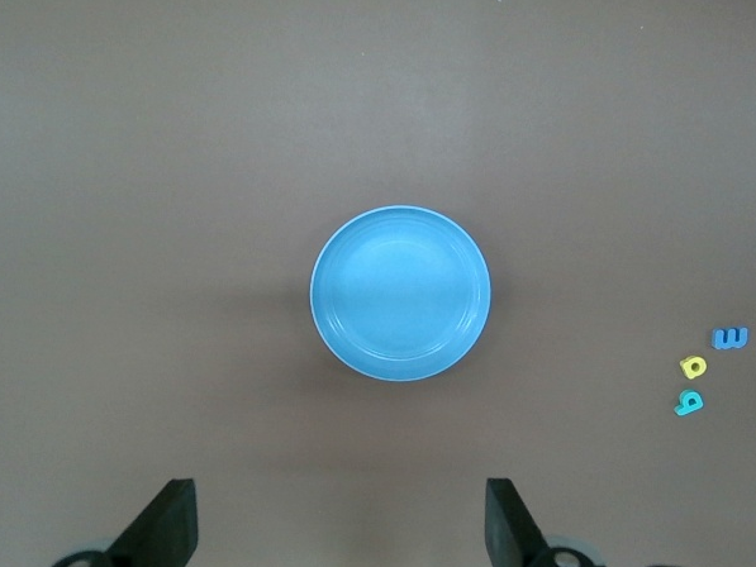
(1) how much do we shift the wrist sideways to center the fingers on the blue plate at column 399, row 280
Answer in a sentence.
Solution: Lining my fingers up with the blue plate takes a sideways move of 3.9 centimetres to the right.
(2) how far is the blue plate off the gripper line vertically in the hand cam
Answer in a sentence.
Solution: Looking through the wrist camera, the vertical separation between the gripper's forward line and the blue plate is 5.5 centimetres up.
(3) In gripper-forward terms, how far away is the blue plate from the tips? Answer in a sentence.
Solution: The fingertips would draw even with the blue plate after a forward move of 39.6 centimetres.
